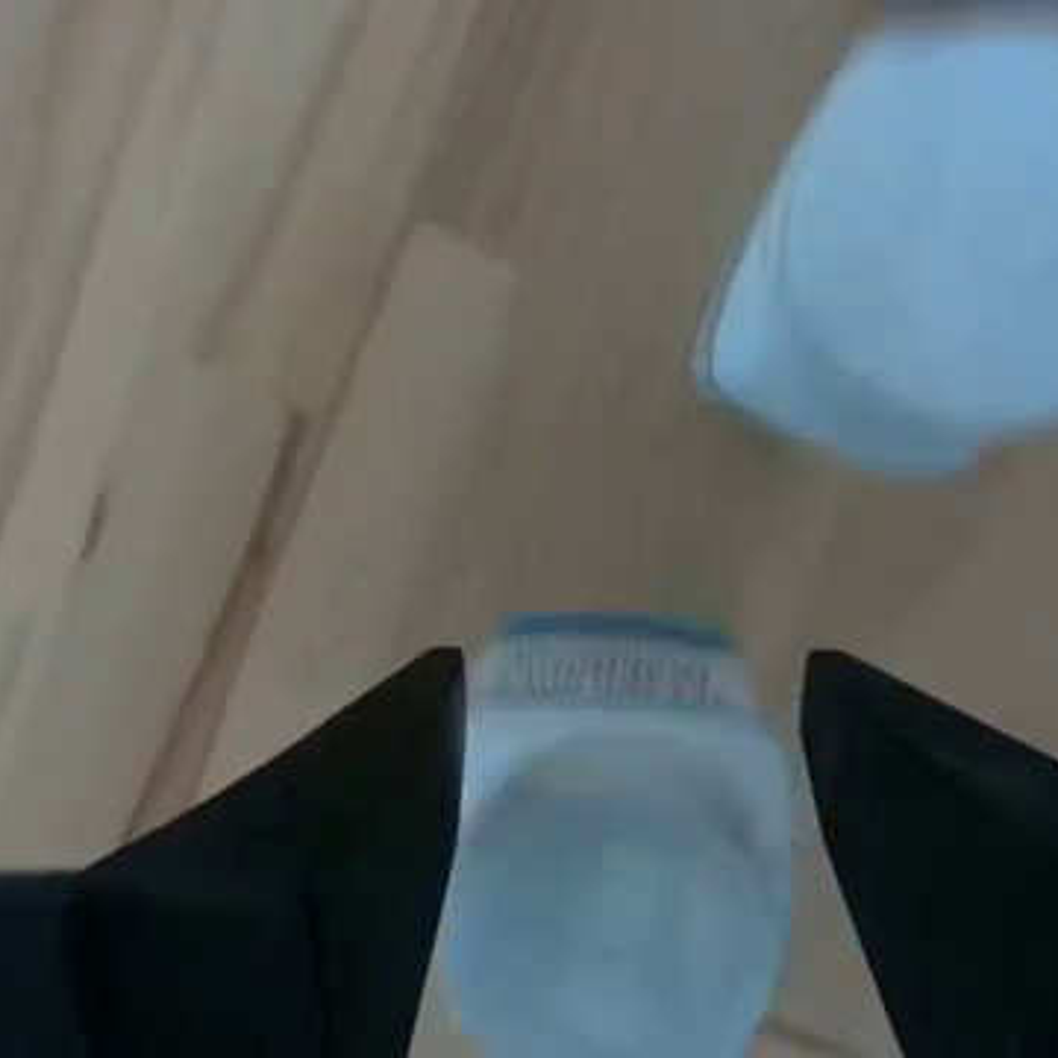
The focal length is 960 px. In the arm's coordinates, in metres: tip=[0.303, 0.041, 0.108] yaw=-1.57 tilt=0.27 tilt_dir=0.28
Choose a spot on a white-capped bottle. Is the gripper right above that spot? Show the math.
White-capped bottle: pixel (615, 880)
Going straight down, the gripper lands at: (646, 604)
Offset right in the picture ≈ -0.004 m
Offset up in the picture ≈ -0.021 m
Picture right, in the arm's axes = (cos(yaw), sin(yaw)) = (cos(-1.57), sin(-1.57)) = (0.001, -1.000)
Picture up, in the arm's axes = (-sin(yaw), cos(yaw)) = (1.000, 0.001)
Move = offset right * picture right + offset up * picture up = -0.004 * (0.001, -1.000) + (-0.021) * (1.000, 0.001) = (-0.021, 0.004) m
New position = tip + move = (0.303, 0.041) + (-0.021, 0.004) = (0.282, 0.045) m
Length of the move = sqrt((-0.021)^2 + 0.004^2) = 0.021 m
Lined up (within 0.02 m)? 0.021 >= 0.02, so no
